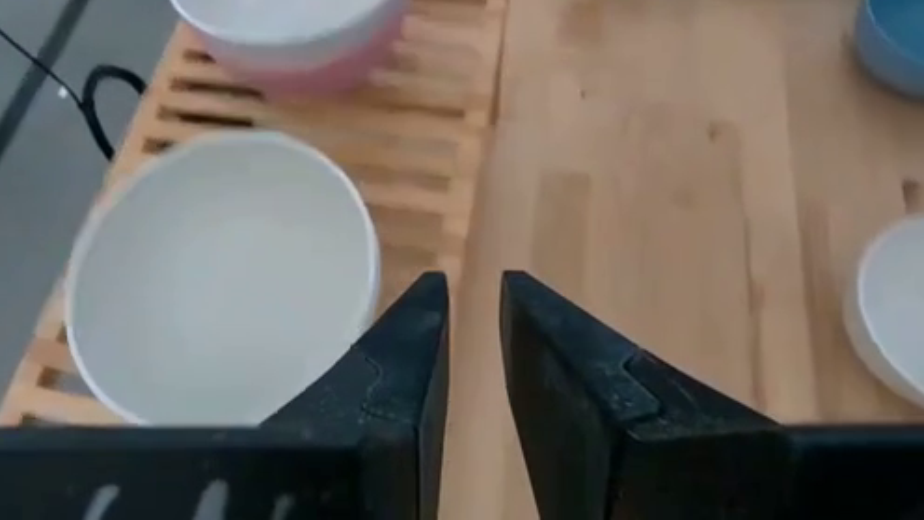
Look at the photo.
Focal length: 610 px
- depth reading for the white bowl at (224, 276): 34.1 centimetres.
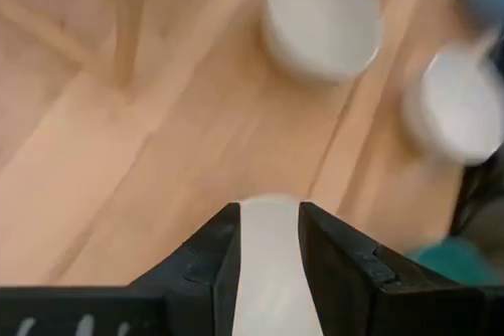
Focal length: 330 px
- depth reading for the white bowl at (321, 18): 40.8 centimetres.
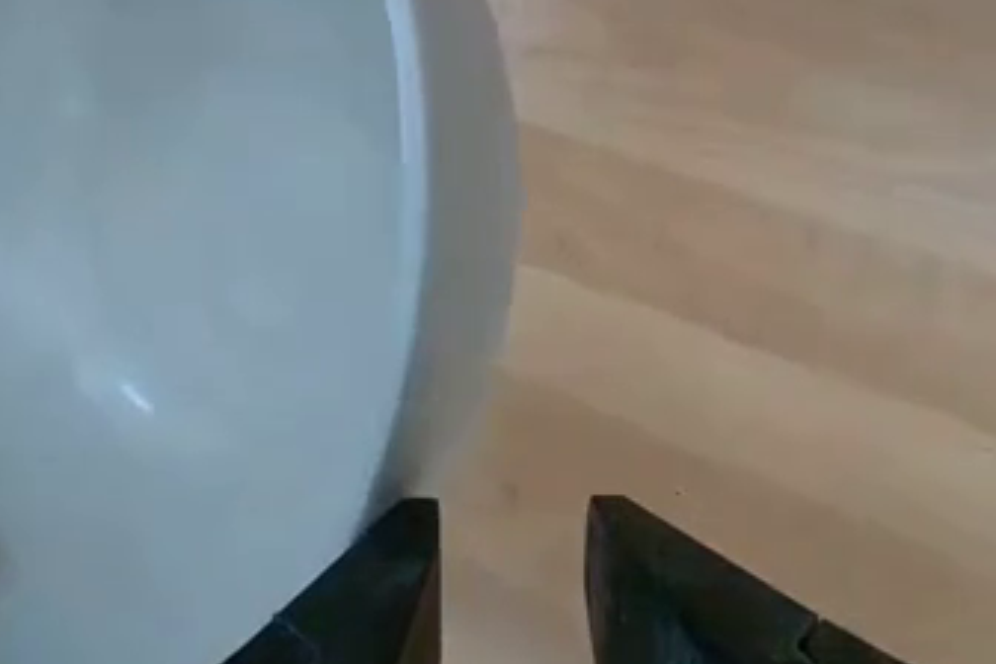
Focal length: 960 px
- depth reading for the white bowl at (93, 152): 17.5 centimetres.
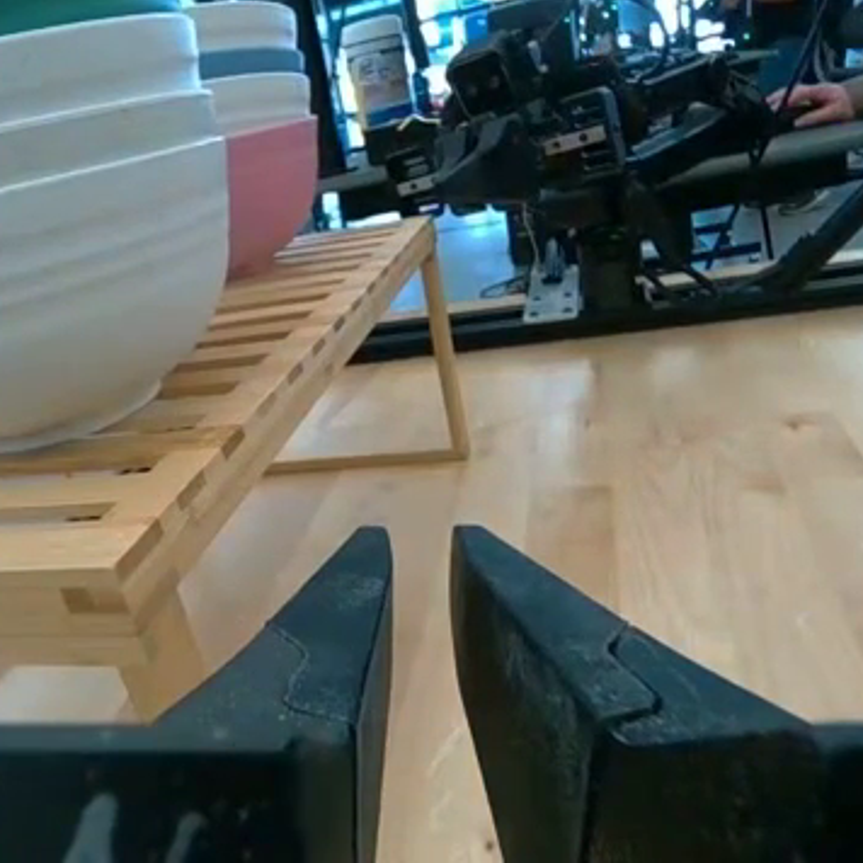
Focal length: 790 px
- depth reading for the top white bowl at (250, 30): 38.4 centimetres.
